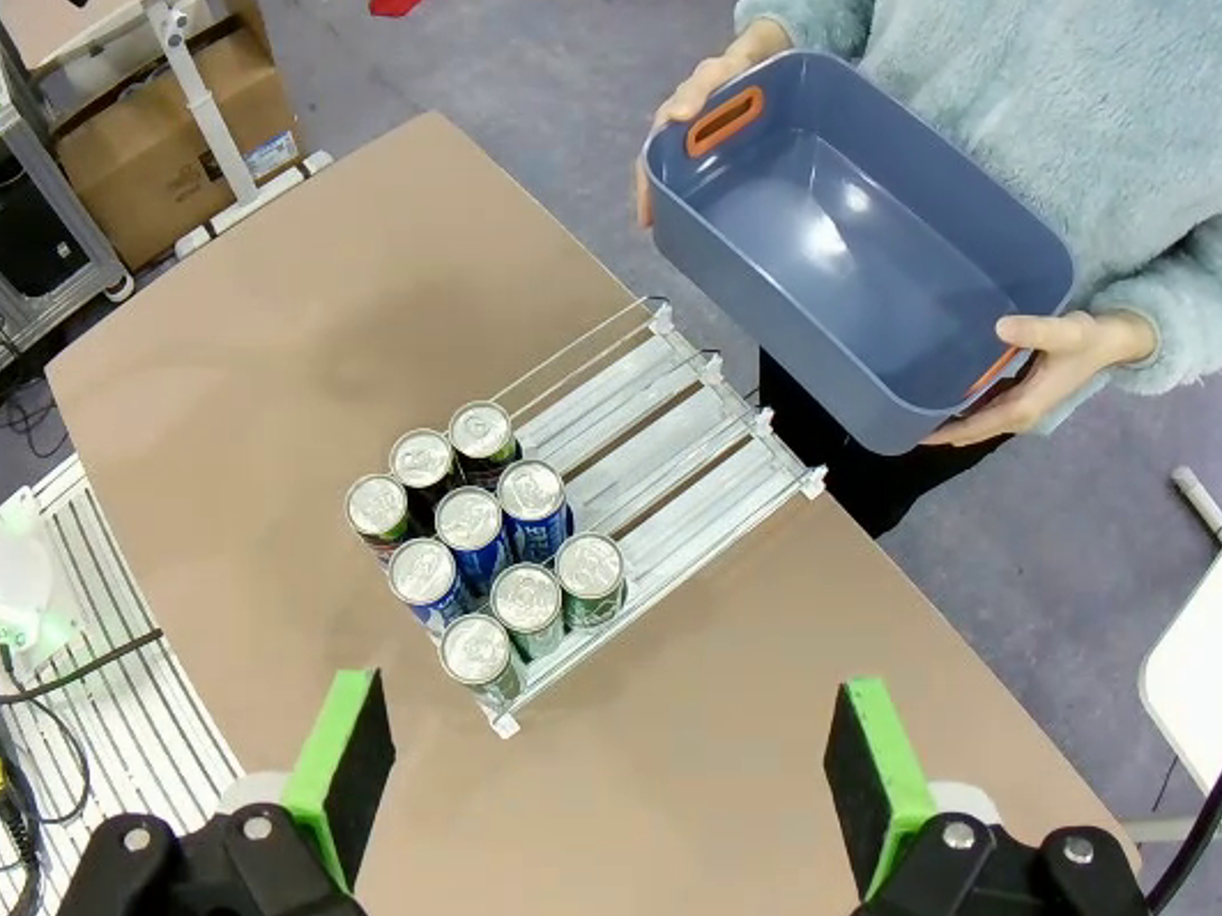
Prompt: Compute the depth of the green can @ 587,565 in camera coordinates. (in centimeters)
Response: Around 61 cm.

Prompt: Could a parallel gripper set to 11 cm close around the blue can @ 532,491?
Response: Yes.

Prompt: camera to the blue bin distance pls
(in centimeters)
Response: Around 62 cm.

